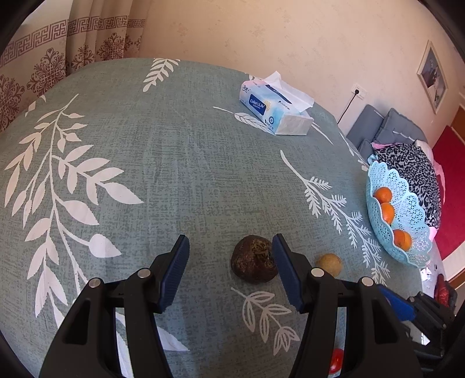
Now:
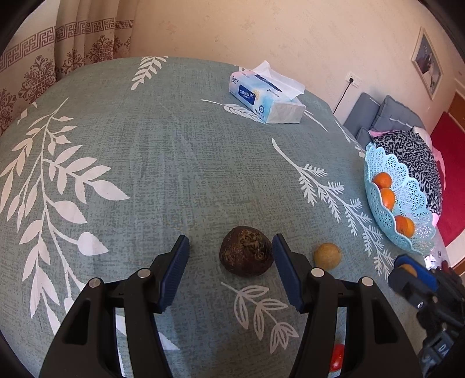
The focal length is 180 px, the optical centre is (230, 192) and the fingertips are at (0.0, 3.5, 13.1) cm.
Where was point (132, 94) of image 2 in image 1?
[144, 96]
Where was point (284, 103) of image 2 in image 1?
[294, 116]
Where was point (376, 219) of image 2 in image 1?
[375, 232]
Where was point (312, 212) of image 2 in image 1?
[316, 224]
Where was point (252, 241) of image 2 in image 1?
[262, 250]
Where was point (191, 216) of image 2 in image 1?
[204, 224]
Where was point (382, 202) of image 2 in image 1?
[382, 216]
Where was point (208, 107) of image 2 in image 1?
[220, 115]
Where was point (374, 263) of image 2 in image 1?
[371, 274]
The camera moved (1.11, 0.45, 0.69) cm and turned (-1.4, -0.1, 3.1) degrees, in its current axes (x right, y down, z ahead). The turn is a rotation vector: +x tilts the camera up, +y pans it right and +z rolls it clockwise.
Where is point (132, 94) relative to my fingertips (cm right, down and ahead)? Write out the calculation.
Match in image 1: (144, 96)
Lens distortion: too large to triangulate
Depth ≈ 22.6 cm
Right of the camera ≈ -15.9 cm
Down from the camera ≈ -15.7 cm
From the fingertips = (right, down, depth) − fingertips = (-15.9, -15.7, 22.6) − (0.0, 3.5, 13.1) = (-15.9, -19.2, 9.5) cm
Would the fingertips close on that exact spot? no
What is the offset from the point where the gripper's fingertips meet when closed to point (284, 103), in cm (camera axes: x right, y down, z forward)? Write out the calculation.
Match in image 1: (294, 116)
Lens distortion: too large to triangulate
Depth ≈ 24.5 cm
Right of the camera ≈ 8.4 cm
Down from the camera ≈ -13.7 cm
From the fingertips = (right, down, depth) − fingertips = (8.4, -13.7, 24.5) − (0.0, 3.5, 13.1) = (8.4, -17.2, 11.4) cm
Would the fingertips close on that exact spot? no
